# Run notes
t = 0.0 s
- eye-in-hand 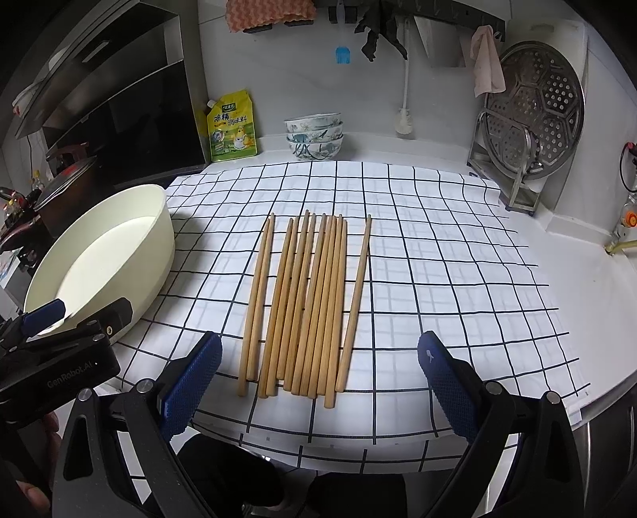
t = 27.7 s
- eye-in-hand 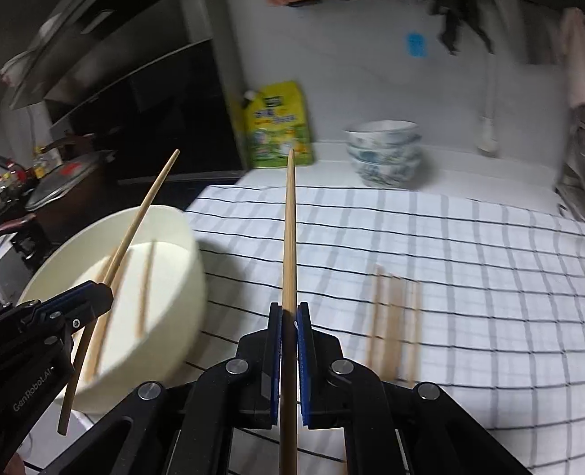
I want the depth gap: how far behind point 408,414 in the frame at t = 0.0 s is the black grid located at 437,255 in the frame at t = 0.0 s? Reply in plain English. Along the optical axis, the black grid located at 437,255 in the frame at t = 0.0 s is offset behind point 408,414 in the frame at t = 0.0 s by 12.2 cm.
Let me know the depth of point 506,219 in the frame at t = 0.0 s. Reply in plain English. Seen from the camera, point 506,219 in the frame at t = 0.0 s lies at a depth of 33.1 cm.
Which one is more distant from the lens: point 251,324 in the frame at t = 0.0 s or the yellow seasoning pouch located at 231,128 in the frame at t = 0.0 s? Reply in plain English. From the camera's viewpoint, the farther of point 251,324 in the frame at t = 0.0 s and the yellow seasoning pouch located at 231,128 in the frame at t = 0.0 s is the yellow seasoning pouch located at 231,128 in the frame at t = 0.0 s.
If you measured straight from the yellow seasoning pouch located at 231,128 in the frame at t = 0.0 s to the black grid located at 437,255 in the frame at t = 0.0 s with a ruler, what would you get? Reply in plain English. As the crow flies, the yellow seasoning pouch located at 231,128 in the frame at t = 0.0 s to the black grid located at 437,255 in the frame at t = 0.0 s is 54.5 cm.
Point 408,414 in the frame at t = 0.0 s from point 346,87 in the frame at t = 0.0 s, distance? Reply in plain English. From point 408,414 in the frame at t = 0.0 s to point 346,87 in the frame at t = 0.0 s it is 59.4 cm.
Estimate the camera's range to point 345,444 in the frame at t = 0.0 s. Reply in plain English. The depth of point 345,444 in the frame at t = 0.0 s is 14.7 cm.
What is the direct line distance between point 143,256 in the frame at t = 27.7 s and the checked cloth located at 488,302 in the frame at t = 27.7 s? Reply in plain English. Taking depth into account, point 143,256 in the frame at t = 27.7 s and the checked cloth located at 488,302 in the frame at t = 27.7 s are 43.9 cm apart.
